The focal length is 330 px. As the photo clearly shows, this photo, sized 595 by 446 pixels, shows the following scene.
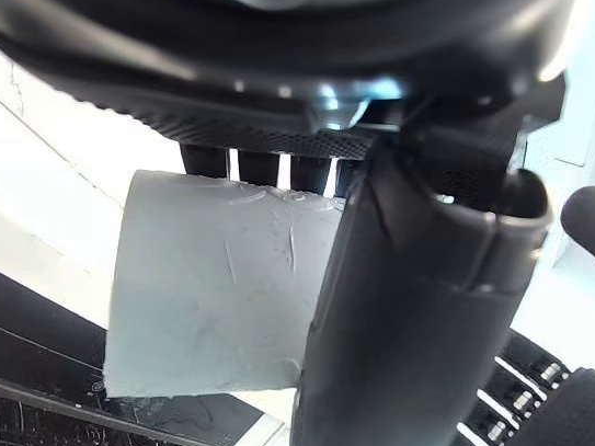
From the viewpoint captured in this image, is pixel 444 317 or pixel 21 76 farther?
pixel 21 76

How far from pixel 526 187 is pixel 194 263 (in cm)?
7.8

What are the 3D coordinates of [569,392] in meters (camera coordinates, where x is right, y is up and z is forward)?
(0.116, -0.073, 0.133)

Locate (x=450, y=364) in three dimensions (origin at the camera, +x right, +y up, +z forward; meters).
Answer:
(0.031, -0.028, 0.064)

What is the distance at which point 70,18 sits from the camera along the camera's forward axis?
0.163 feet

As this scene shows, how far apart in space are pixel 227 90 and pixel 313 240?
49mm

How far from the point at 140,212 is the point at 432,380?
0.262 ft

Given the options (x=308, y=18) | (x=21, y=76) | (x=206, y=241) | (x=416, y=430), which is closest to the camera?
(x=308, y=18)

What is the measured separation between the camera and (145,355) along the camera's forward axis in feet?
0.288

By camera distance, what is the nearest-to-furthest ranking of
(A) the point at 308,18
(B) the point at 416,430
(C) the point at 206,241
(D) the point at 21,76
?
1. (A) the point at 308,18
2. (B) the point at 416,430
3. (C) the point at 206,241
4. (D) the point at 21,76

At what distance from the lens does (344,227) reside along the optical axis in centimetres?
6.9

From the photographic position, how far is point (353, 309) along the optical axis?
0.068 metres

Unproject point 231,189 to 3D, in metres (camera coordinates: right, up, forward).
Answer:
(-0.019, 0.010, 0.098)

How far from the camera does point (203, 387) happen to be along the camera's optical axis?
90mm

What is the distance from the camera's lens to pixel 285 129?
0.065 m

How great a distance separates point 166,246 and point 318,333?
0.045 metres

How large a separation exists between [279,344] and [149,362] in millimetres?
34

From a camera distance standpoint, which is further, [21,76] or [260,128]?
[21,76]

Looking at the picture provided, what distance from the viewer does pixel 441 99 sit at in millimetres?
54

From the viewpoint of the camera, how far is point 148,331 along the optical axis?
0.087 m

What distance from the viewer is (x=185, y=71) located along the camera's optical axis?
0.174 ft

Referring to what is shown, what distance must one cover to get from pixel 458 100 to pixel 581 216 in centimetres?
9.7

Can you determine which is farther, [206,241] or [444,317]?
[206,241]
